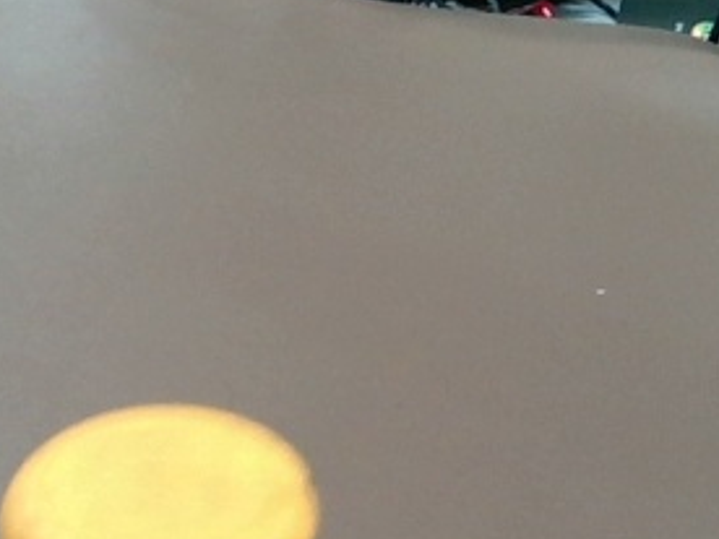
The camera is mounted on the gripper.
Query: I want to know how far the surface at column 350, row 285 is from the cap at column 162, row 516. I need it in inches.
Result: 8.9
Query: how far between the surface at column 470, row 537 and the surface at column 227, row 115
I need it in inches.
Result: 11.1
Query: I need to know which is nearer the camera, the surface at column 227, row 115 or the cap at column 162, row 516.
Result: cap at column 162, row 516
Query: Please estimate how far the surface at column 248, row 438 lies from the surface at column 480, row 399. I need it in inches.
Result: 6.6
Query: What depth would a depth sensor at the camera report for the surface at column 248, row 438? I need it in inches.
Result: 4.9
Query: Distance, the surface at column 183, row 147 to the surface at column 37, row 516? I need it in inches.
Result: 13.1
Query: Give me the depth of the surface at column 350, row 285. I need it in inches.
Result: 13.3
